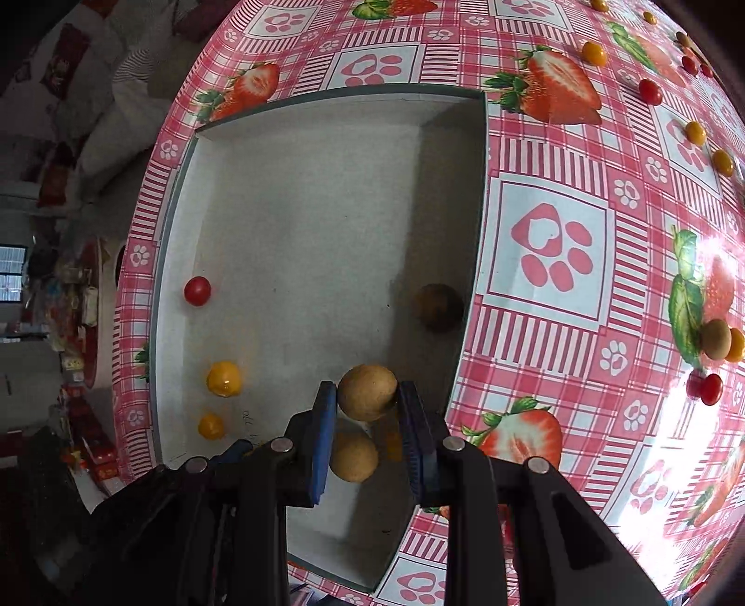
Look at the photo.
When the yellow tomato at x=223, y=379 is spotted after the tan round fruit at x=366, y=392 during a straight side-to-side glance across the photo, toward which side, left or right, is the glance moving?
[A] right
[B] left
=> [B] left
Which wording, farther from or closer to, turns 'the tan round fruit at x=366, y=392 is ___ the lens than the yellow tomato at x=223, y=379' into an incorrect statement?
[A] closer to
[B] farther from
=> [B] farther from
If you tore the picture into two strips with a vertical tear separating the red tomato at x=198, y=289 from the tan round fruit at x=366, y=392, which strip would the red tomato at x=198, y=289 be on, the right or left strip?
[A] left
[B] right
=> [A] left
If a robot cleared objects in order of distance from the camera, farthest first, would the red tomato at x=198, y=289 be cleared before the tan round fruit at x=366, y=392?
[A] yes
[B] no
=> [A] yes
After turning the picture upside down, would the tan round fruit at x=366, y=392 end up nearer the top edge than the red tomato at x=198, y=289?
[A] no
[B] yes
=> [B] yes
